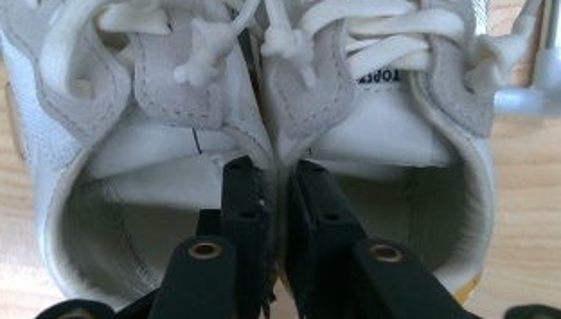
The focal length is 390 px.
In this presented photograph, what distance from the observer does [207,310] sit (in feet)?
0.181

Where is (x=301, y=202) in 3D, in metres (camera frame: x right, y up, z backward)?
(0.004, -0.010, -0.087)

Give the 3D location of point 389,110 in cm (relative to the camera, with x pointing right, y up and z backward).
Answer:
(2.8, 1.2, -10.5)

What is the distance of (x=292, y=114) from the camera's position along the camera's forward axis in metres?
0.097

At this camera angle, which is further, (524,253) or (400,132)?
(524,253)

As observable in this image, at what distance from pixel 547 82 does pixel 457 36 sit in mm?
95

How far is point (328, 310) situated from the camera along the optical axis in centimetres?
8.0

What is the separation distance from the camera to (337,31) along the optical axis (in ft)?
0.333

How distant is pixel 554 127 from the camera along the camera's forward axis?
183 mm

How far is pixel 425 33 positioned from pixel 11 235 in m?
0.174

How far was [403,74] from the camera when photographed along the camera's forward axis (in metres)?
0.106

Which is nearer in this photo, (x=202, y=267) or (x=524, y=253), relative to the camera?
(x=202, y=267)

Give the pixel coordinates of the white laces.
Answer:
[364,8]

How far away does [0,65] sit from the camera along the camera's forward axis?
0.156 metres

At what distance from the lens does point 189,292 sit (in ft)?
0.192

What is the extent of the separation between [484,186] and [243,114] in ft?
0.208

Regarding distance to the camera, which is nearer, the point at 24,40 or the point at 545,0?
the point at 24,40

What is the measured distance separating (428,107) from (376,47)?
20 millimetres
